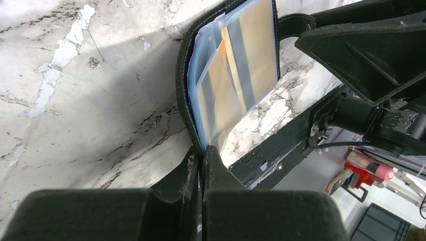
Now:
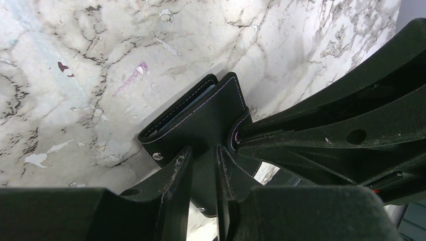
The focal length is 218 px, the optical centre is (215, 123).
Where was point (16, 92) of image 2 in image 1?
out of view
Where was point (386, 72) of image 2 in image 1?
out of view
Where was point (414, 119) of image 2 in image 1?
out of view
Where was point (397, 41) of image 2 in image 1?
moved
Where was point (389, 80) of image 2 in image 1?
out of view
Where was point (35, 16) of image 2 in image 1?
out of view
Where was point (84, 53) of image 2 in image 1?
out of view
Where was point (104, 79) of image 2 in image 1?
out of view
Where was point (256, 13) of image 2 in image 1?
out of view
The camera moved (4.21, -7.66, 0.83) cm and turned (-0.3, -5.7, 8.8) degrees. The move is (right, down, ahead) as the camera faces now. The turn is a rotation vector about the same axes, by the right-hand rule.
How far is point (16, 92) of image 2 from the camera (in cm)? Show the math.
Match in image 1: out of view, so can't triangulate
Depth by eye: about 9.2 cm
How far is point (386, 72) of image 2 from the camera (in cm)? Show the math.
Match in image 1: out of view, so can't triangulate
Depth by eye: about 10.9 cm
